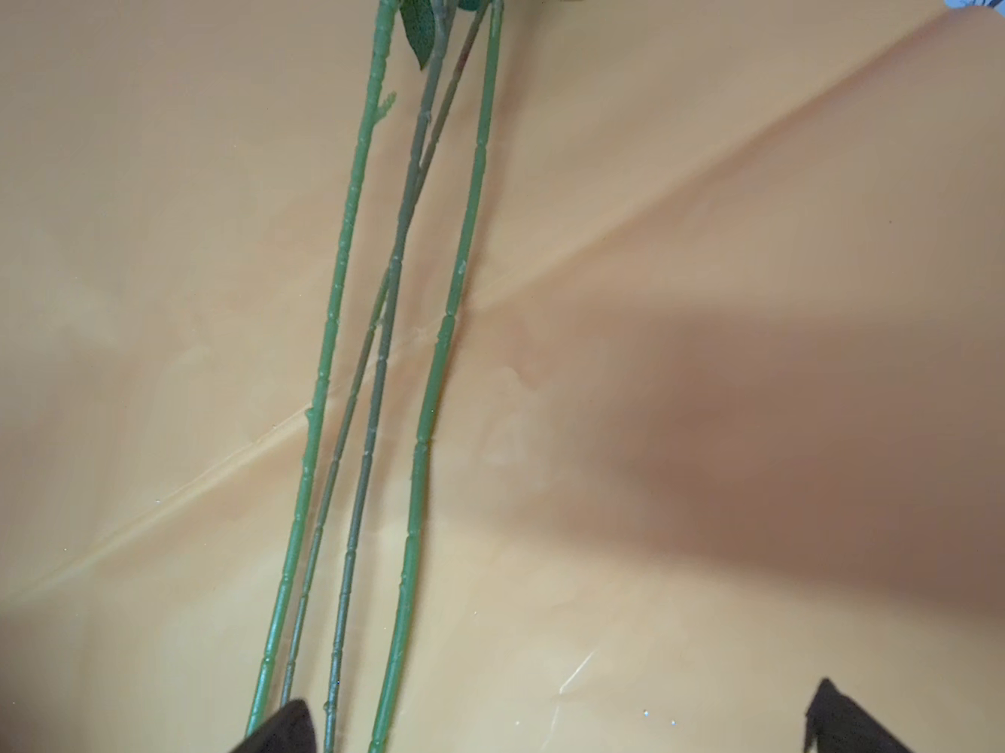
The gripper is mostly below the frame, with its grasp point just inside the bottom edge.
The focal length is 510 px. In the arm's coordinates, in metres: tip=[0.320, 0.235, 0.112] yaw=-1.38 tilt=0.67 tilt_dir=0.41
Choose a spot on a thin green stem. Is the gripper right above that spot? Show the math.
Thin green stem: pixel (297, 634)
Spot straight below the gripper: (602, 632)
Offset right in the image ≈ -0.124 m
Offset up in the image ≈ -0.003 m
Image right, in the arm's axes = (cos(yaw), sin(yaw)) = (cos(-1.38), sin(-1.38)) = (0.190, -0.982)
Image up, in the arm's axes = (-sin(yaw), cos(yaw)) = (0.982, 0.190)
Move = offset right · image right + offset up · image up = -0.124 · (0.190, -0.982) + (-0.003) · (0.982, 0.190) = (-0.027, 0.121) m
New position = tip + move = (0.320, 0.235) + (-0.027, 0.121) = (0.293, 0.356) m
Distance to move = √((-0.027)² + 0.121²) = 0.124 m
Lined up (within 0.02 m)? 0.124 ≥ 0.02, so no
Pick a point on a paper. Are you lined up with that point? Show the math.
Paper: pixel (854, 424)
Spot straight below the gripper: (602, 632)
Offset right in the image ≈ 0.095 m
Offset up in the image ≈ 0.071 m
Image right, in the arm's axes = (cos(yaw), sin(yaw)) = (cos(-1.38), sin(-1.38)) = (0.190, -0.982)
Image up, in the arm's axes = (-sin(yaw), cos(yaw)) = (0.982, 0.190)
Move = offset right · image right + offset up · image up = 0.095 · (0.190, -0.982) + 0.071 · (0.982, 0.190) = (0.088, -0.080) m
New position = tip + move = (0.320, 0.235) + (0.088, -0.080) = (0.408, 0.155) m
Distance to move = √(0.088² + (-0.080)²) = 0.119 m
Lined up (within 0.02 m)? 0.119 ≥ 0.02, so no
